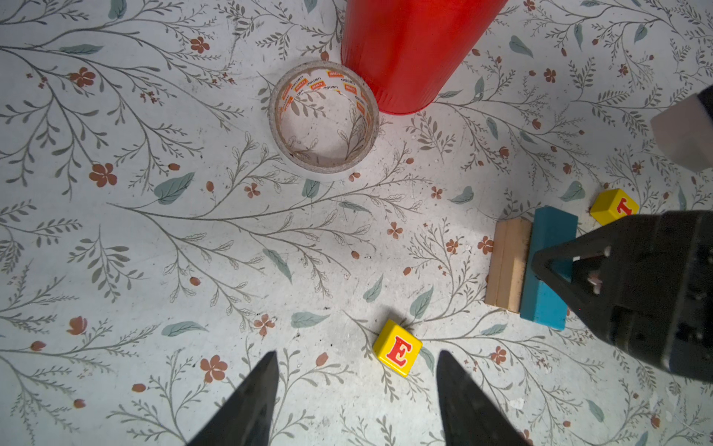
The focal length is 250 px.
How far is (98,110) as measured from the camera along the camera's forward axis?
0.198m

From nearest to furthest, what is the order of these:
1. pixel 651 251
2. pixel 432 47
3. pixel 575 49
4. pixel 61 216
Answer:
pixel 651 251 < pixel 432 47 < pixel 61 216 < pixel 575 49

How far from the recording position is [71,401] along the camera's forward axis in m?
0.175

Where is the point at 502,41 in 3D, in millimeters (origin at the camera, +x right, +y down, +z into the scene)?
(160, -187, 275)

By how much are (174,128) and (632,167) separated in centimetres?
47.6

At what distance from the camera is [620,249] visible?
0.142 m

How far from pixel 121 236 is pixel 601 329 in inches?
12.85

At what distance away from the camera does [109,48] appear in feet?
0.670

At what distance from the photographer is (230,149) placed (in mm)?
212

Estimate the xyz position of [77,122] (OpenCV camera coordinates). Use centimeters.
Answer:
(-21.7, -7.3, 19.5)

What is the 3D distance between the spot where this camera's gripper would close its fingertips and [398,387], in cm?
15.2

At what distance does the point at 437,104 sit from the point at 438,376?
9.29 inches

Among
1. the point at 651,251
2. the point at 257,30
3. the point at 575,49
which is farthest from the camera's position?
the point at 575,49

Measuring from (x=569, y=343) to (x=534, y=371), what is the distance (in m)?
0.048

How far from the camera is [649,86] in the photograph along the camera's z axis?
0.304m

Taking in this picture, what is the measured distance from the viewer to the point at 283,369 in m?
0.202

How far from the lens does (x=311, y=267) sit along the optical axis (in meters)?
0.214

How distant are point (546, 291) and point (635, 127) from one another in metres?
0.255

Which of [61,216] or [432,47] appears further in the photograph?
[61,216]

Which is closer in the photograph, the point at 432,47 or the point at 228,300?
the point at 432,47

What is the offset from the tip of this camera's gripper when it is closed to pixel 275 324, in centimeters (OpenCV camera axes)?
(-6.5, 2.6, 11.0)

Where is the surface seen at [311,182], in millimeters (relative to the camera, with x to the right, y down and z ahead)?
(-39, -33, 221)

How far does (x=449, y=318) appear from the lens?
231 mm

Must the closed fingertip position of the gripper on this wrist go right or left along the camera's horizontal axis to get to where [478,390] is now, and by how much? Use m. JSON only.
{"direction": "right", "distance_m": 0.036}

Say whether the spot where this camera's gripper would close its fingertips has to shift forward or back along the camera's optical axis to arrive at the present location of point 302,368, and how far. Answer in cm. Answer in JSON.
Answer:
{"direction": "forward", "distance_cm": 11.0}

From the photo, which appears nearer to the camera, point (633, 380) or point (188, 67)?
point (188, 67)

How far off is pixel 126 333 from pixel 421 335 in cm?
23.3
